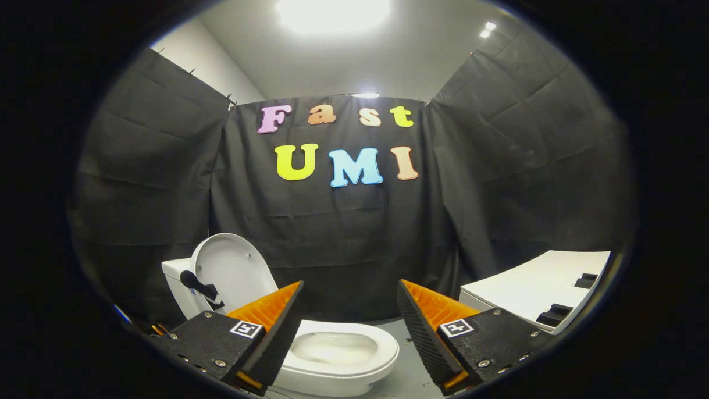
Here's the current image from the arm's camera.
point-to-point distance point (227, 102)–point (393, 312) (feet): 8.3
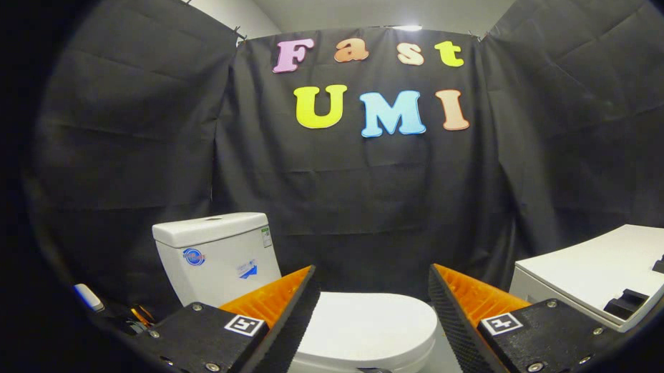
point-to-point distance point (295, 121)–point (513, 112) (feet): 4.1
